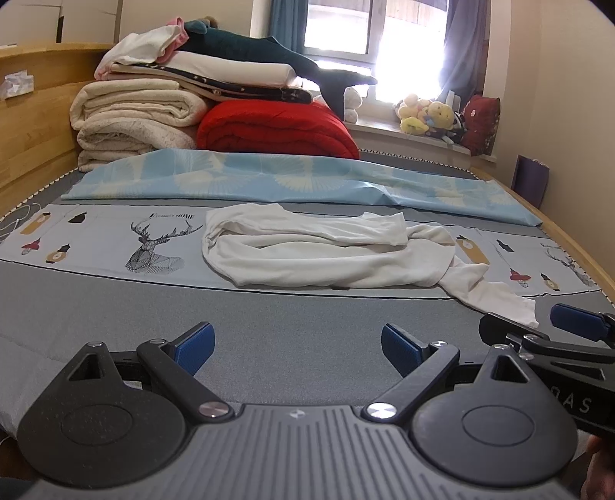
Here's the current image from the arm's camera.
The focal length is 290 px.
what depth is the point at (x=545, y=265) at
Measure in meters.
0.685 meters
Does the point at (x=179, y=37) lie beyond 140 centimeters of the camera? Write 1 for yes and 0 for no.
0
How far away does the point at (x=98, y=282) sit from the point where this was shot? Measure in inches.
18.7 inches
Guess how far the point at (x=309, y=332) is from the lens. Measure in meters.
0.437 meters
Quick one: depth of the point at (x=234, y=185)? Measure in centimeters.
85.2 centimeters
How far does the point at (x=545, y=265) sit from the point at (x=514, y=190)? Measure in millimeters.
792 millimeters
